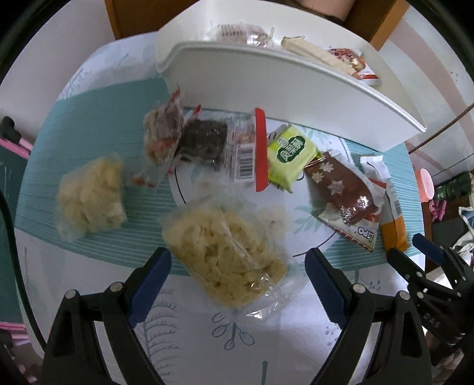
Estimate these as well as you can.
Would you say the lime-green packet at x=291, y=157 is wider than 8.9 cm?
No
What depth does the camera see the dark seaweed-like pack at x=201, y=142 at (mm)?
Around 150 mm.
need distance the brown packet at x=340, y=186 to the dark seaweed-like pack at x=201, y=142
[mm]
Around 127 mm, point to point.
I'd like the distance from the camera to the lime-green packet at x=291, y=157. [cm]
Its depth is about 16 cm.
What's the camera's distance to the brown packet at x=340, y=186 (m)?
The camera is 0.14 m from the brown packet at x=340, y=186.
